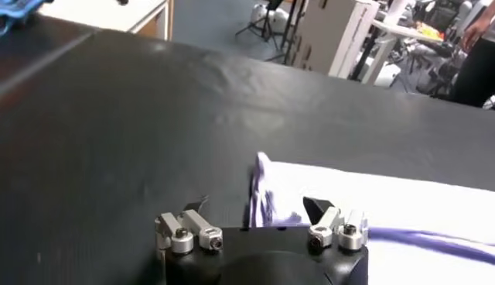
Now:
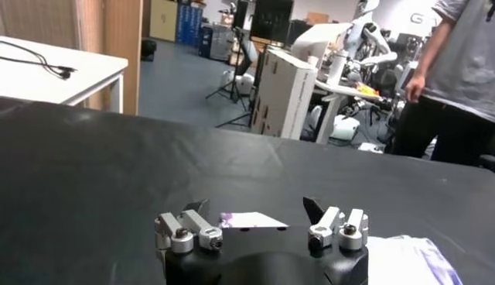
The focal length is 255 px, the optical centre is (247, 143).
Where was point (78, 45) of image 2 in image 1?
out of view
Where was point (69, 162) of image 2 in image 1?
[162, 93]
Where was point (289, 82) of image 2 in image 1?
[344, 18]
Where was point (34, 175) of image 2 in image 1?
[137, 105]
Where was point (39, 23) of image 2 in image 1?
out of view
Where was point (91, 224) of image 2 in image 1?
[207, 156]
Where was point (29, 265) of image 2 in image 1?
[170, 189]
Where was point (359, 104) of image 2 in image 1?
[408, 49]
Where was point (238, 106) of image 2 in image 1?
[270, 45]
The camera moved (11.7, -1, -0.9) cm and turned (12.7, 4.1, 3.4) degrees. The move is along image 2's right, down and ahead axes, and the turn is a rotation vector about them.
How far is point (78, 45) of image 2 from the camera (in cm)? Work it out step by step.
Same point in image 1: out of view, so can't triangulate
Estimated depth ≈ 158.0 cm
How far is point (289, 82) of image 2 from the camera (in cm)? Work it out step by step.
Same point in image 1: (344, 18)
Lens distortion: small
With the camera's turn undone = (344, 18) rotated by (-12.7, -4.1, -3.4) degrees = (312, 80)
Shift in x = 312 − 289 = 23 px
Pixels from centre = 312 − 247 = 65 px
Depth = (focal length × move right − pixels from centre × move ahead) / shift = (255 × 11.7 − 65 × (-0.9)) / 23 = (2983.5 − (-58.5)) / 23 = 3042 / 23 = 132.3 cm
